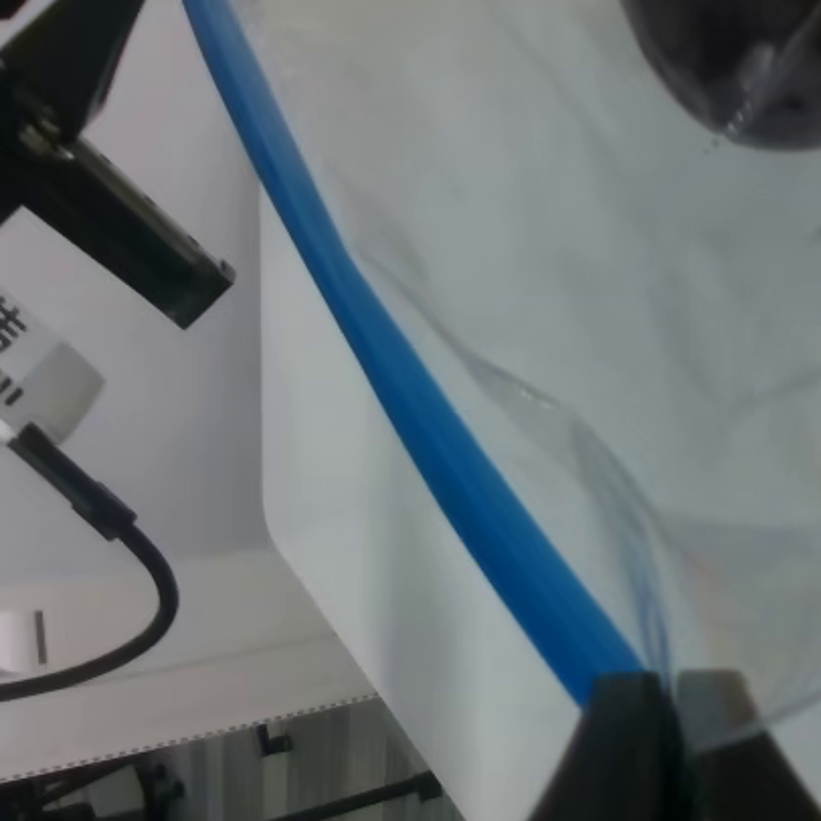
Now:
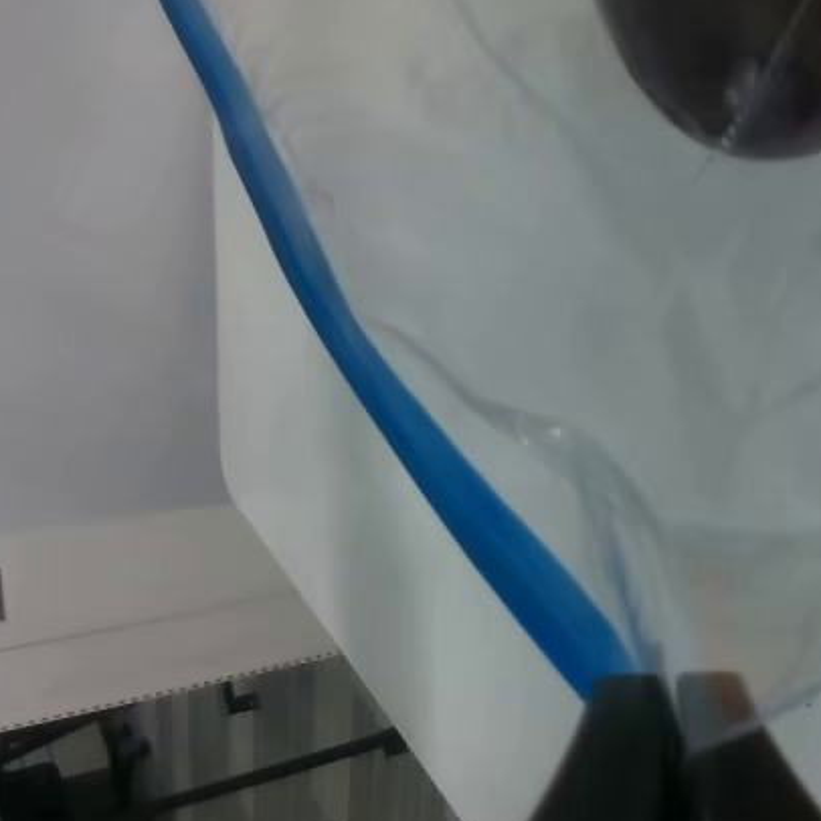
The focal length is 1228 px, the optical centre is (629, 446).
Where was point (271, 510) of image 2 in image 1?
[309, 550]
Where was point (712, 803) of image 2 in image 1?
on the gripper
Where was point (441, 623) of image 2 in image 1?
[476, 662]
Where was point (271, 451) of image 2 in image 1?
[310, 492]
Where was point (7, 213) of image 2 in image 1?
[55, 260]
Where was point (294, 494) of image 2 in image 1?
[331, 534]
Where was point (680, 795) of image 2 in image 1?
on the gripper
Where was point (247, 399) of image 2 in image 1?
[286, 440]
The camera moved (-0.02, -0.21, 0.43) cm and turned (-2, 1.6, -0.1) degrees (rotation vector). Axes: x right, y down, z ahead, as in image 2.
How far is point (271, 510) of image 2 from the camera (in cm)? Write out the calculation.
Match in image 1: (309, 550)
Lens distortion: small
Corrected for the turn = (309, 550) rotated by (2, -1.6, 0.1) degrees = (273, 507)
Disparity in y = 507 - 510 = -3 px, too small to triangulate
Depth by eye ≈ 72.8 cm
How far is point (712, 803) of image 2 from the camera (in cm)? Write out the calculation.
Match in image 1: it moves with the camera, so can't triangulate
Depth by eye ≈ 9.2 cm
